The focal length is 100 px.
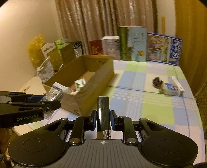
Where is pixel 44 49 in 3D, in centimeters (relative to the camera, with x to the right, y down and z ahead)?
(-94.7, -64.9, 127.4)

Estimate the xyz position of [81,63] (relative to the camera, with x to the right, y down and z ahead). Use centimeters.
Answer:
(-14.1, -17.5, 61.7)

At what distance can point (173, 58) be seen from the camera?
580 millimetres

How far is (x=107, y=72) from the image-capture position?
49.0 cm

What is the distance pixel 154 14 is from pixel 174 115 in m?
1.504

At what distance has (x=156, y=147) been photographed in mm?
46

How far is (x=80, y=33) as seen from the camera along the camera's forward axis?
156.4 centimetres

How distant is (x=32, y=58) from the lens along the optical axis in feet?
4.196

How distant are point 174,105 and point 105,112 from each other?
0.395 meters

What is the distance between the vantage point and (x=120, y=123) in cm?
9.7

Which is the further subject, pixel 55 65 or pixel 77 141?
pixel 55 65

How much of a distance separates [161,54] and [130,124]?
74.9 centimetres

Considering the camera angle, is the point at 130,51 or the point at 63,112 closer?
the point at 63,112

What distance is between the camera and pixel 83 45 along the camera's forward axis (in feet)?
5.539

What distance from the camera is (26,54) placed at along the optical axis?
1209mm

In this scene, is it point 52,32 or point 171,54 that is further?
point 52,32

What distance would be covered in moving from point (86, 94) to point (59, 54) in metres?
1.087

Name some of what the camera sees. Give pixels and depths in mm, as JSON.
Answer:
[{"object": "box", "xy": [95, 88], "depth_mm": 418}, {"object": "dark lighter", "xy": [103, 111], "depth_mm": 148}]
